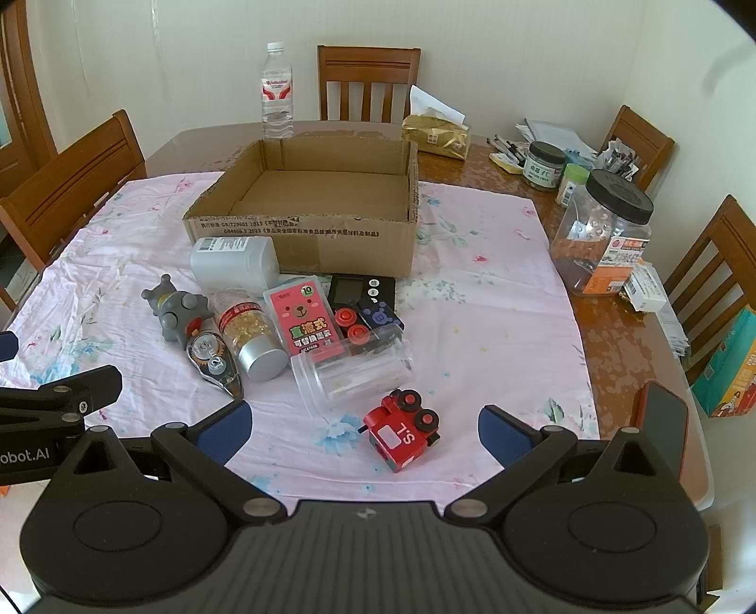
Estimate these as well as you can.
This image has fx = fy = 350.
If the grey toy near 179,312 and the red toy train near 400,427 traded places, would the red toy train near 400,427 then be on the right or left of the grey toy near 179,312 in the photo?
left
To put the grey toy near 179,312 at the image centre by turning the camera, should the camera turn right or left?
left
Panning which way, right or left, would be a mistake if you want the white container near 245,263 centred in the shot?
right
If each half of the frame held a separate inventory, which half's inventory, right or left, would be missing the white container near 245,263?
right
